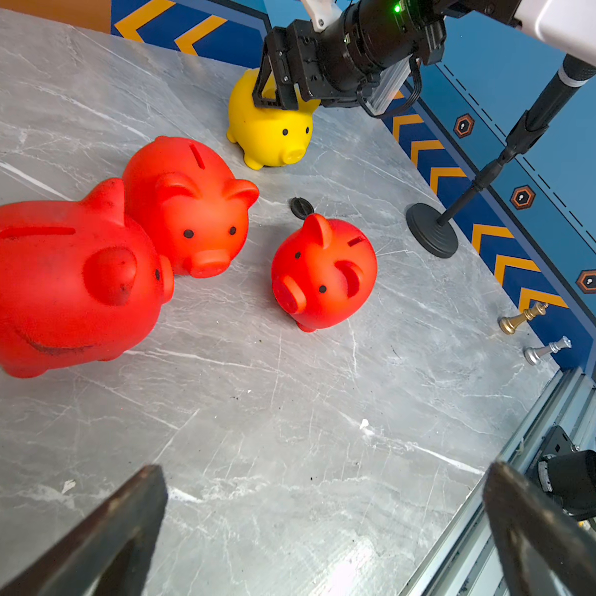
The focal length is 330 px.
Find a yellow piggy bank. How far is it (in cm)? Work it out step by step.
Location: (269, 128)
Edge pixels: (229, 105), (308, 146)
Size in the image = sqrt((308 - 229)^2 + (146 - 105)^2) = 89 px
Real size: about 11.0 cm
Distance from the camera = focal length * real size / size in the image = 330 * 11.0 / 89 = 40.8 cm
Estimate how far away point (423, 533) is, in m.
0.33
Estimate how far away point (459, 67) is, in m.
0.72
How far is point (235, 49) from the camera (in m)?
0.59
